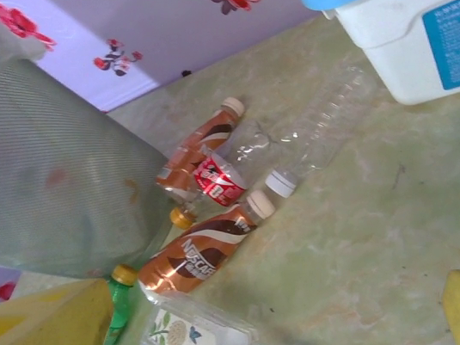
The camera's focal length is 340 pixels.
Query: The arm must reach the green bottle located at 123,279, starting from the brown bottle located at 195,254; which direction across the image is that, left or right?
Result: left
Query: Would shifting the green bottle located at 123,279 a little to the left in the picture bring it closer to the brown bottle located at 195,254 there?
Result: no
